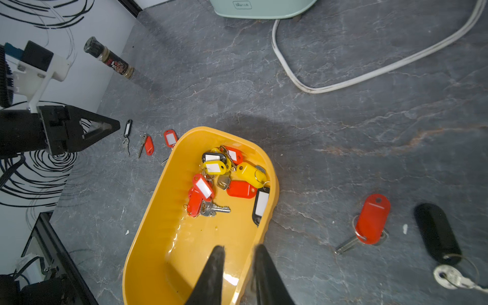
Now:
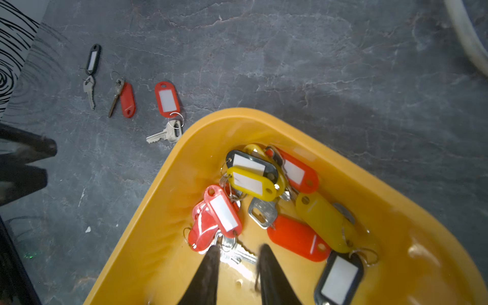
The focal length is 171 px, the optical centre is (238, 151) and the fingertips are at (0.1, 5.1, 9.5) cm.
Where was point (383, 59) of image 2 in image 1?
[267, 93]
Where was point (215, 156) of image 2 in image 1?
[196, 158]
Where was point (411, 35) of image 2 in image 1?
[276, 81]
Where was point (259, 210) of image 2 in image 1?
[222, 182]
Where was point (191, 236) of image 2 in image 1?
[188, 208]
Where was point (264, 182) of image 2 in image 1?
[219, 163]
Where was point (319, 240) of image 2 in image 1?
[251, 186]
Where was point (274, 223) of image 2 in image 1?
[229, 185]
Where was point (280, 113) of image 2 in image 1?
[227, 130]
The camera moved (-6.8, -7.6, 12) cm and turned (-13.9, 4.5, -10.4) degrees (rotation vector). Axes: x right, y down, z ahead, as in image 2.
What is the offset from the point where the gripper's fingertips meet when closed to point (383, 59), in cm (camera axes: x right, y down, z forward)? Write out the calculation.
Match in image 1: (267, 93)
Lens distortion: small
Corrected for the turn = (267, 93) rotated by (13.9, -4.5, 10.4) degrees = (271, 49)
Parallax in x = 271 − 383 = -112 px
Pixels from centre = 271 − 238 = 33 px
Depth = (focal length × move right − pixels from centre × move ahead) / parallax = (171 × (-6.8) − 33 × 12) / (-112) = (-1162.8 − 396) / (-112) = -1558.8 / (-112) = 13.9 cm
Right of the camera ≈ 11.8 cm
Down from the camera ≈ -7.0 cm
From the fingertips = (right, down, depth) − fingertips = (11.8, -7.0, 13.9) − (0.1, 5.1, 9.5) = (11.7, -12.1, 4.4) cm
Between the fingers? no
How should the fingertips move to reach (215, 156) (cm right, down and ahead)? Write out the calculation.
Match in image 1: (196, 158)
Lens distortion: small
Corrected for the turn = (196, 158) rotated by (13.9, -4.5, 10.4) degrees = (183, 106)
Parallax in y = 106 − 156 = -50 px
Pixels from centre = 106 − 151 = -45 px
Depth = (focal length × move down − pixels from centre × move ahead) / parallax = (171 × (-7.6) − (-45) × 12) / (-50) = (-1299.6 − (-540)) / (-50) = -759.6 / (-50) = 15.2 cm
Right of the camera = (x − centre x) × depth / focal length = (215 − 238) × 15.2 / 171 = -2.0 cm
Down from the camera = (y − centre y) × depth / focal length = (156 − 151) × 15.2 / 171 = 0.4 cm
From the fingertips = (right, down, depth) − fingertips = (-2.0, 0.4, 15.2) − (0.1, 5.1, 9.5) = (-2.1, -4.7, 5.7) cm
Between the fingers? no
